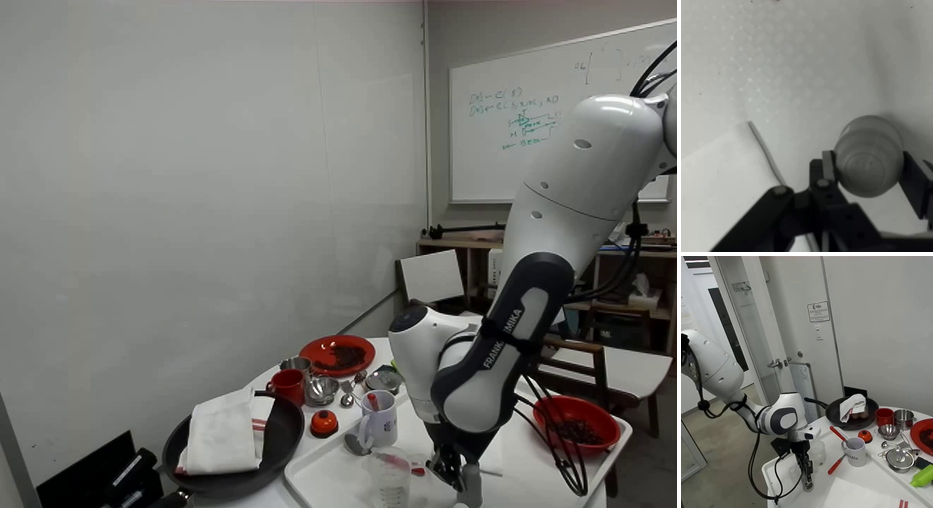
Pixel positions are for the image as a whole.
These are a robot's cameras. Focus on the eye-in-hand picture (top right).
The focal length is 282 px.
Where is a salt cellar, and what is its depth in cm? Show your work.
Position in the image: (869, 161)
Edge pixels: (835, 161), (903, 151)
Size in pixels = √((903 - 835)² + (161 - 151)²) = 69 px
Real size ≈ 4.0 cm
Depth = focal length × real size / size in pixels = 282 × 4.0 / 69 = 16.3 cm
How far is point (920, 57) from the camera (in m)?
0.202
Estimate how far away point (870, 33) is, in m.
0.208
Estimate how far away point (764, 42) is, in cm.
22.9
